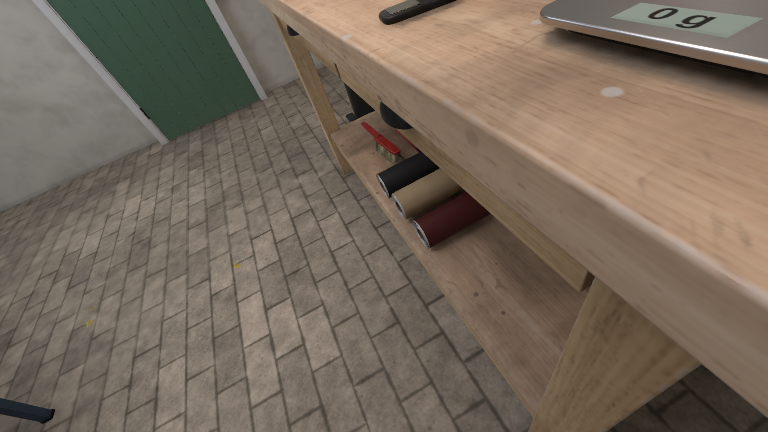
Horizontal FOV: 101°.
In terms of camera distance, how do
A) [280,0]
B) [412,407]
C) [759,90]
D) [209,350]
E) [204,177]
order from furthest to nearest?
[204,177], [209,350], [412,407], [280,0], [759,90]

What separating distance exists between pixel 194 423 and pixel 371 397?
57.3 centimetres

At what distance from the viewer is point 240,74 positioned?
2.459 metres

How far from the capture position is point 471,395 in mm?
859

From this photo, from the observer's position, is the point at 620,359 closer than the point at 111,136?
Yes

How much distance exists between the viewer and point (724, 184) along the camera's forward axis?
0.392 ft

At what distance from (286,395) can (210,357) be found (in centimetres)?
35.7

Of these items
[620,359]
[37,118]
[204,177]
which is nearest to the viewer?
[620,359]

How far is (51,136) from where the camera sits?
2282 millimetres

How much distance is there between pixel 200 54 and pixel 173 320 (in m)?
1.922

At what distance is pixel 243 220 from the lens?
161.4 centimetres

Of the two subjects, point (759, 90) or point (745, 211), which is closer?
point (745, 211)

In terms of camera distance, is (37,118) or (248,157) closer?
(248,157)

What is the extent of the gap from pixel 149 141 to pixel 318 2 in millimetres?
2739

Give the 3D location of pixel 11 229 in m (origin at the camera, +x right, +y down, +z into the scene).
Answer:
(-2.552, 0.093, 2.179)

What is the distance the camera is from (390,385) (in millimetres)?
926

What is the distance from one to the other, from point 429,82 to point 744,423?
3.433ft

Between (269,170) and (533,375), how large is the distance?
1676 mm

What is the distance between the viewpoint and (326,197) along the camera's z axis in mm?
1574

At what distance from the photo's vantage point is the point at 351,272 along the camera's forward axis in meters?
1.231

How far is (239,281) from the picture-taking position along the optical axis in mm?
1343

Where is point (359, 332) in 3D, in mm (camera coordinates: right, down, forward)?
(-82, 388, 1058)

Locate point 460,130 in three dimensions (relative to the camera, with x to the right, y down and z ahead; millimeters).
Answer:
(50, -56, 207)
